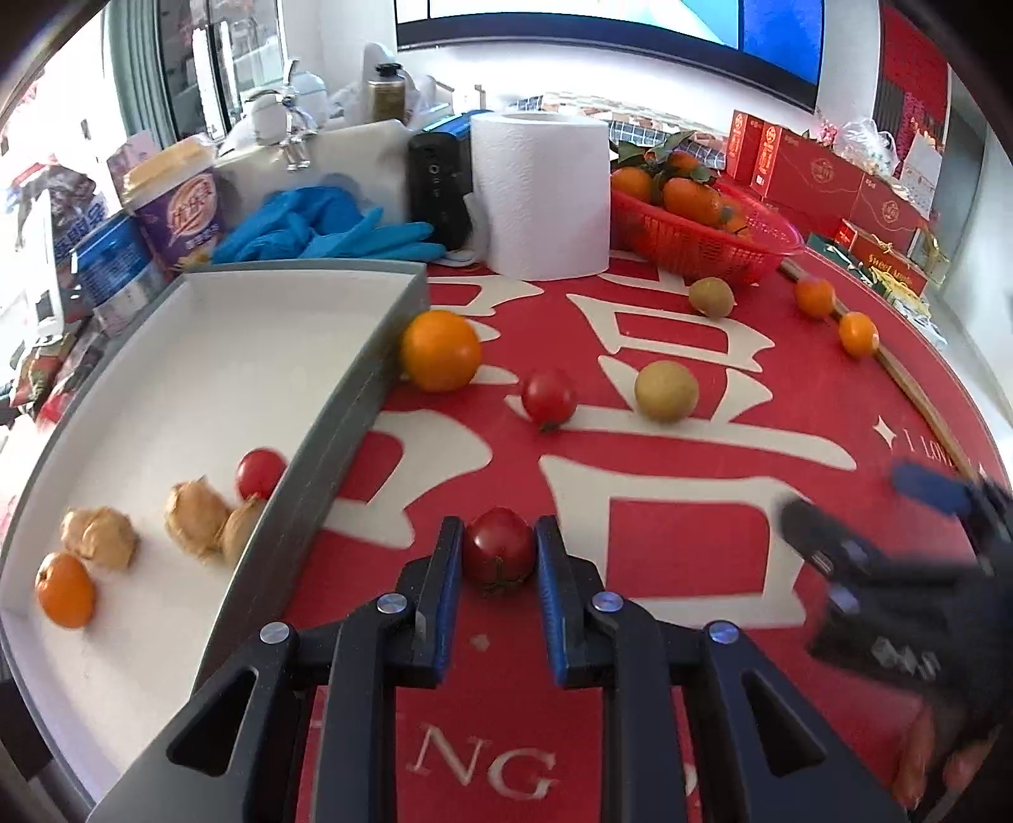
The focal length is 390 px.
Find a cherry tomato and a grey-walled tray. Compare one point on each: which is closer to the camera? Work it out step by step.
Cherry tomato: at (497, 545), depth ~ 10.7 cm
Grey-walled tray: at (354, 404), depth ~ 13.5 cm
Compare the depths: 10.7 < 13.5
Closer: cherry tomato
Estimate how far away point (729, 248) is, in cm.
18.4
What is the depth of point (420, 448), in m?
0.152
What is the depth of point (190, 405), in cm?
16.6
